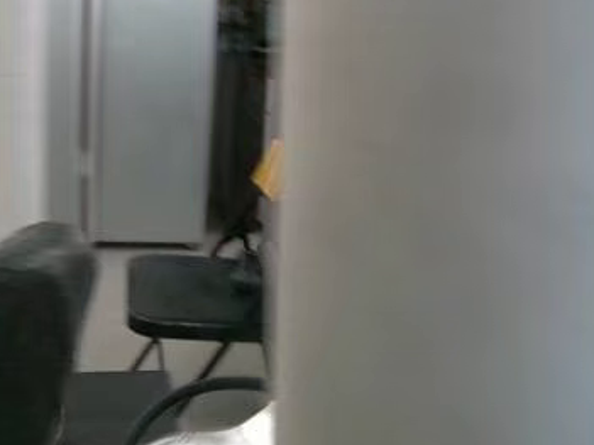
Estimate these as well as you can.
From the lens, the spot at pixel [386, 34] is about 65 mm away.
The spot at pixel [550, 32] appears at a camera distance of 66 mm.
The depth at the spot at pixel [41, 247] is 84 mm.
The camera is separated from the spot at pixel [515, 107] by 65 mm.
Judging by eye, the spot at pixel [12, 364] is 73 mm from the camera.
The picture puts the spot at pixel [51, 381] at a depth of 81 mm.
